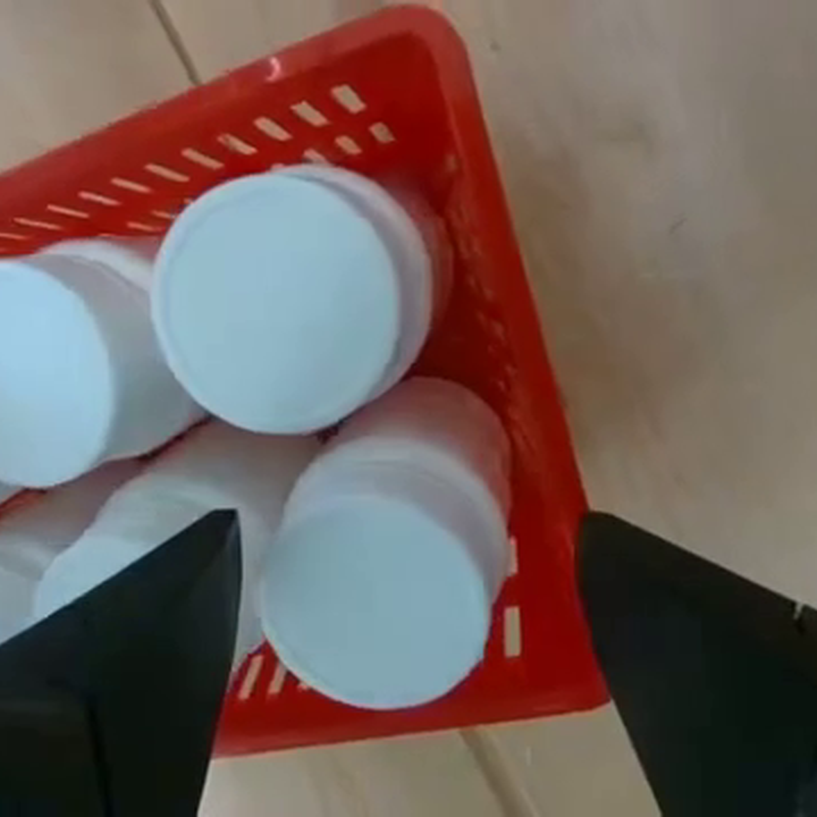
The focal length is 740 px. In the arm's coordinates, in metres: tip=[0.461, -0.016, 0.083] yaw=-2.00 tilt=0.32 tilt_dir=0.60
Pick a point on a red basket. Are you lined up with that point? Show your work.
Red basket: at (366, 94)
Going straight down, the gripper lands at: (412, 543)
Offset right in the image ≈ -0.011 m
Offset up in the image ≈ 0.068 m
Image right, in the arm's axes = (cos(yaw), sin(yaw)) = (cos(-2.00), sin(-2.00)) = (-0.416, -0.909)
Image up, in the arm's axes = (-sin(yaw), cos(yaw)) = (0.909, -0.416)
Move = offset right × image right + offset up × image up = -0.011 × (-0.416, -0.909) + 0.068 × (0.909, -0.416) = (0.066, -0.018) m
Target = tip + move = (0.461, -0.016) + (0.066, -0.018) = (0.527, -0.034) m
Length of the move = √(0.066² + (-0.018)²) = 0.068 m
Lined up (within 0.02 m)? 0.068 ≥ 0.02, so no
